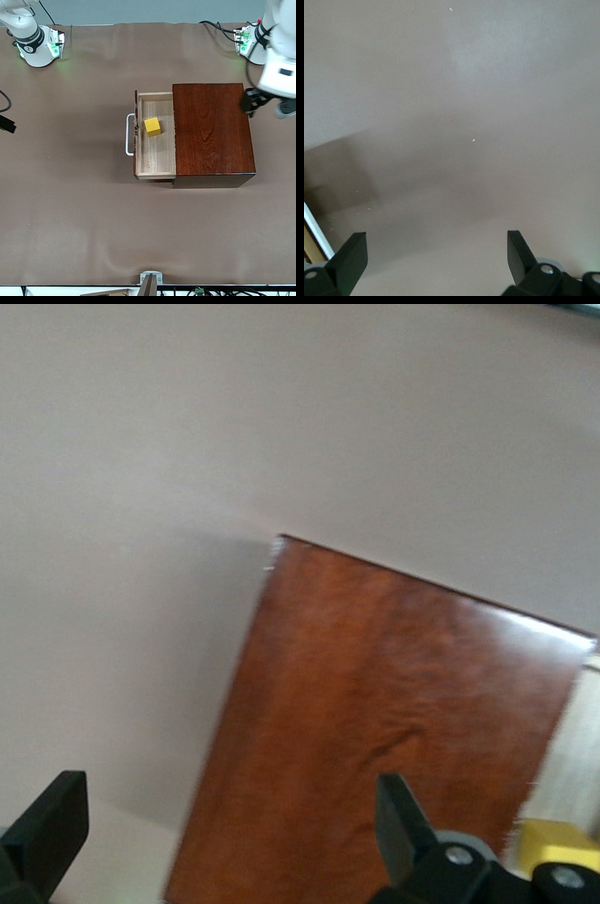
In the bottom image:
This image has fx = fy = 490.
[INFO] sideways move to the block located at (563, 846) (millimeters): right: 277
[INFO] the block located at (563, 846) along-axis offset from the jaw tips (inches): 10.0
